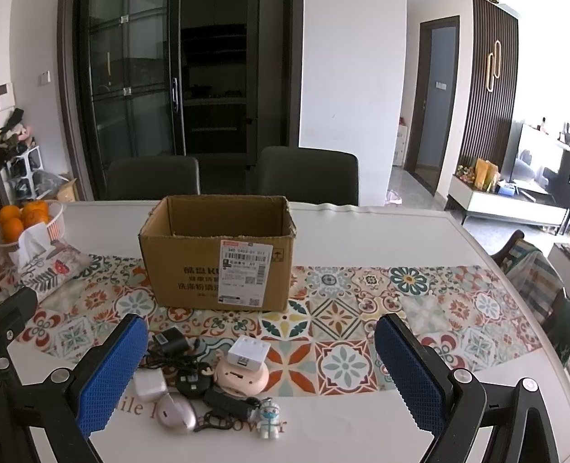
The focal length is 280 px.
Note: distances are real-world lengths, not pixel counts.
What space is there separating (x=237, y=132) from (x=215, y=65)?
90.8 centimetres

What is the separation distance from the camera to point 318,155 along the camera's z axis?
976mm

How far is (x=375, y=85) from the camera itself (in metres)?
1.40

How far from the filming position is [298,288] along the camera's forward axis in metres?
0.53

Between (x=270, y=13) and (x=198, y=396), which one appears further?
(x=270, y=13)

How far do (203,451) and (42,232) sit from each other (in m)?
0.53

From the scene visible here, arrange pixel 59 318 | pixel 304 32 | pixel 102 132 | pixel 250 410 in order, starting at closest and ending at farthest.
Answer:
1. pixel 250 410
2. pixel 59 318
3. pixel 304 32
4. pixel 102 132

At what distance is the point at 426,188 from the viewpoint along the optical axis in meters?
3.17

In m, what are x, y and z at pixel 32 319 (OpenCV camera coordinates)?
(-0.503, 0.178, 0.370)

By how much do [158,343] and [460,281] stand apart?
63.9cm

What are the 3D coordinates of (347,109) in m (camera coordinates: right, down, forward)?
(0.365, -0.697, 1.475)

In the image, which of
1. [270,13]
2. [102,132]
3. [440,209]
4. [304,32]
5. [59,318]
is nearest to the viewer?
[59,318]

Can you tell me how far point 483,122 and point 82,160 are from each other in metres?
3.58

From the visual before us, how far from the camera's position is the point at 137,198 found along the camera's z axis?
861 mm

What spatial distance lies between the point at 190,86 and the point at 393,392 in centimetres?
353.1

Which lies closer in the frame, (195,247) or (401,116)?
(195,247)

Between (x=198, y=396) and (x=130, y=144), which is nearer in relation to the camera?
(x=198, y=396)

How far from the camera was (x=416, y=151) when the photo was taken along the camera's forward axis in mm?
3530

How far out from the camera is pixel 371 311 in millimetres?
487

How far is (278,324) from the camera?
17.95 inches

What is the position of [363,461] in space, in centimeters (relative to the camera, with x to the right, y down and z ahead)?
(10.8, 28.9, 25.5)

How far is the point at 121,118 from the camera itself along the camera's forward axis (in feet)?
5.00

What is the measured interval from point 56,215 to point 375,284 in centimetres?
85.2
